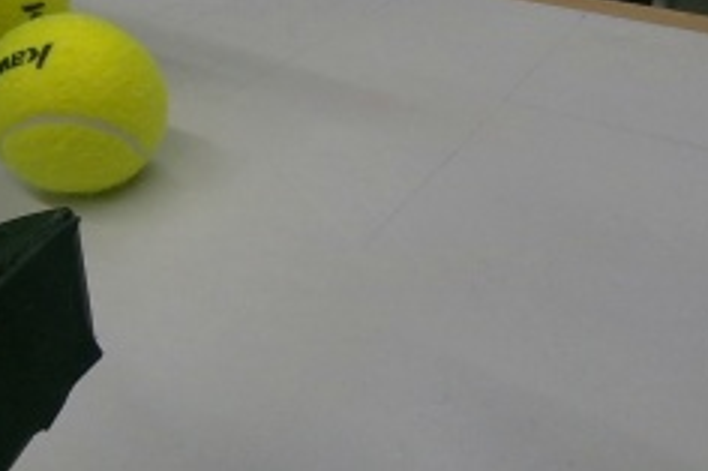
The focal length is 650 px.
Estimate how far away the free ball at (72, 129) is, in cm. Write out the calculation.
Real size: about 6.3 cm
Edge pixels: (72, 13), (72, 193)
Size in the image = 193 - 13 = 180 px
Distance = focal length * real size / size in the image = 650 * 6.3 / 180 = 22.8 cm
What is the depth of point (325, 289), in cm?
21.0
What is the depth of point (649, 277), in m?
0.216
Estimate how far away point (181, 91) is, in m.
0.327
